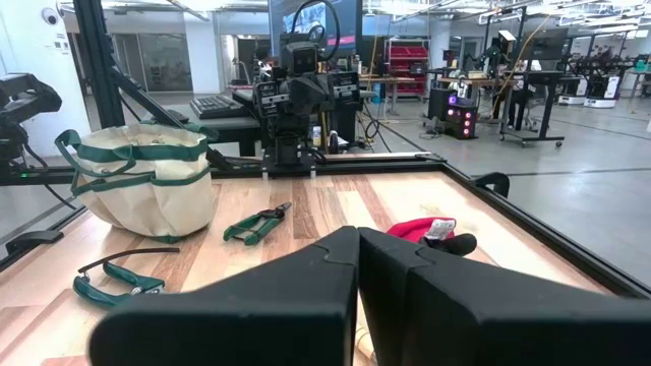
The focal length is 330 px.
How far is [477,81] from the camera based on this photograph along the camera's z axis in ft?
14.67

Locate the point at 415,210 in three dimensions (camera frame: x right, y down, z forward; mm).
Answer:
(158, 45, 583)

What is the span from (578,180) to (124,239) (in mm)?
3965

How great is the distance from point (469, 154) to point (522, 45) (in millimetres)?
1646

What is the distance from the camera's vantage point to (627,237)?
2258 millimetres

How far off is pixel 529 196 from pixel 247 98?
2.75m

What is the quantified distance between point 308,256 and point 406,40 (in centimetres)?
554.4

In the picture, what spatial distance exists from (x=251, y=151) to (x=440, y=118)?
4340 millimetres

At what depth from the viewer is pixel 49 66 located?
10.518ft

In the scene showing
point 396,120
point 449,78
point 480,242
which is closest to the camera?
point 480,242

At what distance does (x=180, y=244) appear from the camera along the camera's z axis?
0.47 metres

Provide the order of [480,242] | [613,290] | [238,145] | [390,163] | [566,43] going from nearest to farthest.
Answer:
[613,290], [480,242], [390,163], [238,145], [566,43]

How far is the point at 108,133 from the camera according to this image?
0.52 metres

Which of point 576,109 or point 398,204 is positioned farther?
point 576,109

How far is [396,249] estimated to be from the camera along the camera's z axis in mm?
77

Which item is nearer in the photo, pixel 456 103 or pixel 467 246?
pixel 467 246

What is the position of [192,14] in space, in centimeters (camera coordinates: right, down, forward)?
(-179.7, -230.8, 443.2)

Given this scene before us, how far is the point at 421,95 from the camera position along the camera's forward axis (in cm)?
543.0

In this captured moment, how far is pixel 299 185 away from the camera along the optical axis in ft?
2.27

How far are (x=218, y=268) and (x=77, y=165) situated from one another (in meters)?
0.24

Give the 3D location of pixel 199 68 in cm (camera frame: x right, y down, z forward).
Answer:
(-176.3, -163.7, 460.7)

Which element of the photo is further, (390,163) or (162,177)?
(390,163)

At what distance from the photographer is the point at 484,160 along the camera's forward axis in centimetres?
377.4
